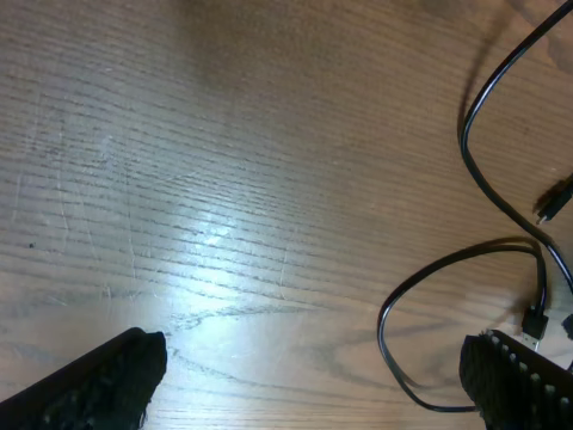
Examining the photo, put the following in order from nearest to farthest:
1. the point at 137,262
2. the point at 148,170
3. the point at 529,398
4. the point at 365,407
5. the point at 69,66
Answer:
the point at 529,398 < the point at 69,66 < the point at 148,170 < the point at 137,262 < the point at 365,407

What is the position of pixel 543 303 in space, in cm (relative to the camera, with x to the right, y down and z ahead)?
(20.2, 7.0, 28.8)

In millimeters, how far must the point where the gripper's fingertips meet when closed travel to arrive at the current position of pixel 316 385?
215

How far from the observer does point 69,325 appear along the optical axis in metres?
0.226

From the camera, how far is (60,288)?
0.214 metres

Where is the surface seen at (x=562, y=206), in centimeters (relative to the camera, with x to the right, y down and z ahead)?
(18.4, -0.6, 24.4)

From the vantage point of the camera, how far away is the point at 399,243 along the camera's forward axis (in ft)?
0.787

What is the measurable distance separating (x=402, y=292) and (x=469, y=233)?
59 mm

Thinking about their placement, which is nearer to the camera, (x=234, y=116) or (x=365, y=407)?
(x=234, y=116)

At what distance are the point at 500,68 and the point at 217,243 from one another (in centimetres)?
17.9

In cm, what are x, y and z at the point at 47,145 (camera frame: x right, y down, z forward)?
(-10.6, -3.1, 18.0)

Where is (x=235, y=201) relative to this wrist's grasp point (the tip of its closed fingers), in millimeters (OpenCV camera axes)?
(-33, -41, 113)

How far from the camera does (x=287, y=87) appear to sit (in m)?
0.185

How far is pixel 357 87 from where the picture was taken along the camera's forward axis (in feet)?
0.625

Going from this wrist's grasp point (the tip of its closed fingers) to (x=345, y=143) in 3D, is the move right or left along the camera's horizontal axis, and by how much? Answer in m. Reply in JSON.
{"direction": "right", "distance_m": 0.025}

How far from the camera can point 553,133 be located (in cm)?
22.2

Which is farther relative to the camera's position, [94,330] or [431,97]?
[94,330]

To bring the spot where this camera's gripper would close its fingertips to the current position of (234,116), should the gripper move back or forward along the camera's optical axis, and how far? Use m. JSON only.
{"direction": "forward", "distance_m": 0.093}

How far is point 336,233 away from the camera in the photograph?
22.8 centimetres

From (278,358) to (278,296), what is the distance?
5.4 centimetres

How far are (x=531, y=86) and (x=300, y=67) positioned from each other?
0.133 metres

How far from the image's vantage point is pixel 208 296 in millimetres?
233

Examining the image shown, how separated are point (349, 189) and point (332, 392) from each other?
17.0cm

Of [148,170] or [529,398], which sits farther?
[148,170]

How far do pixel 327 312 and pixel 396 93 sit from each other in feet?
0.471

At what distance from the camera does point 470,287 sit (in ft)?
0.885

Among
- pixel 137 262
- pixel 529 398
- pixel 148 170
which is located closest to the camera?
pixel 529 398
